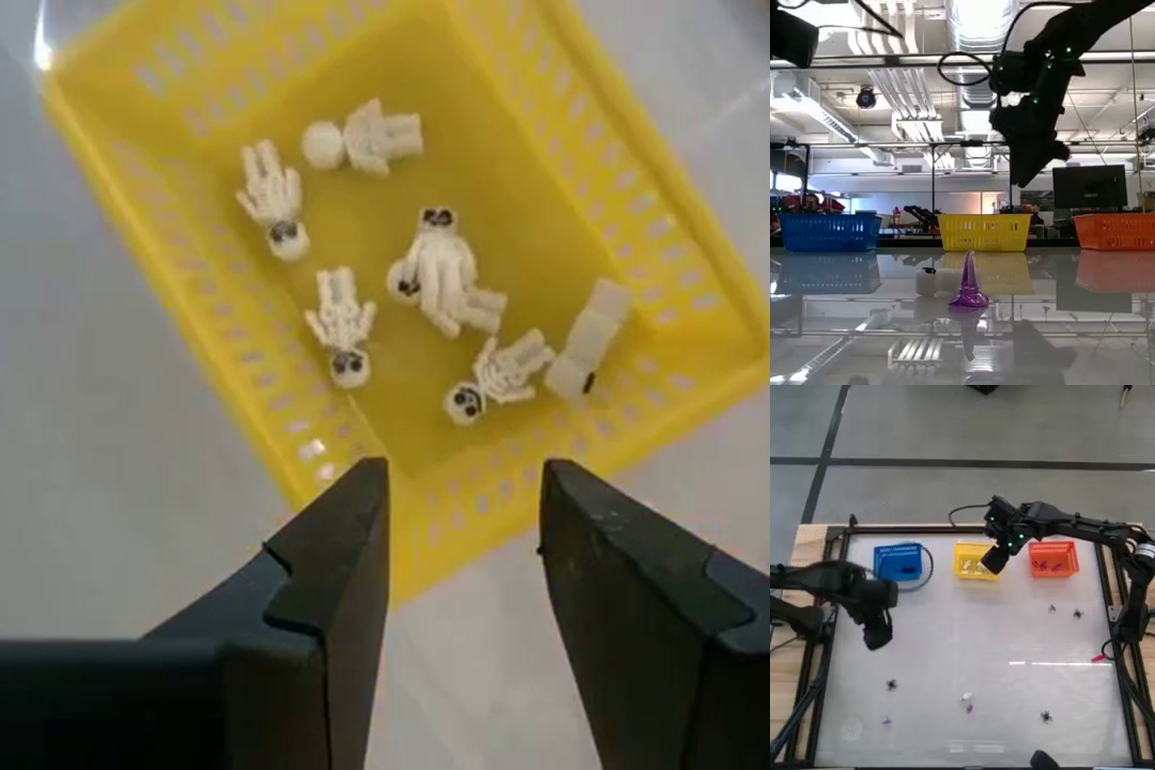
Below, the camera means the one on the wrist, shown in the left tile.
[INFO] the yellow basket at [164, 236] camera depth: 17.0 centimeters
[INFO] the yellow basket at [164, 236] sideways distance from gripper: 7.2 centimeters to the left
